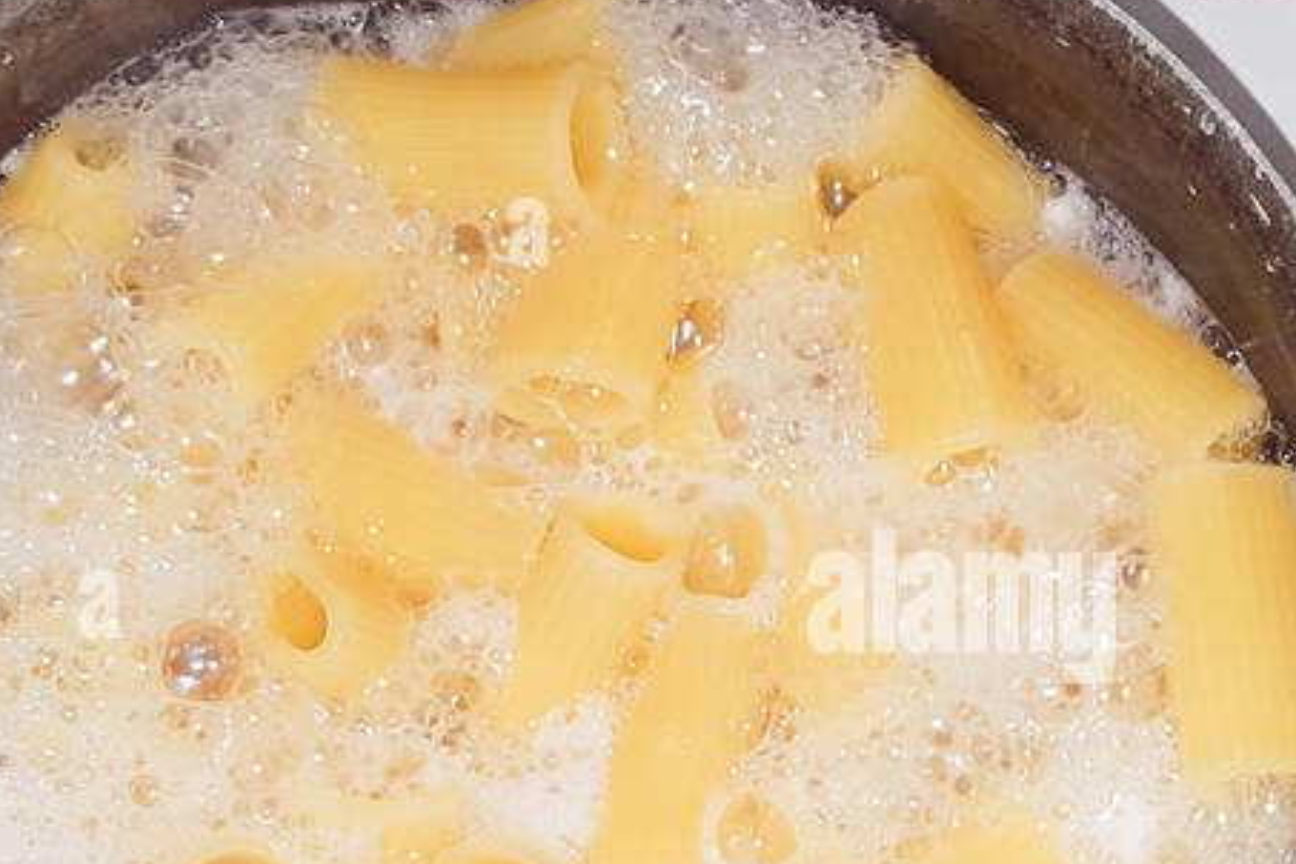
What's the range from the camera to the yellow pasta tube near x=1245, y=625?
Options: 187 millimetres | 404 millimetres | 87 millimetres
404 millimetres
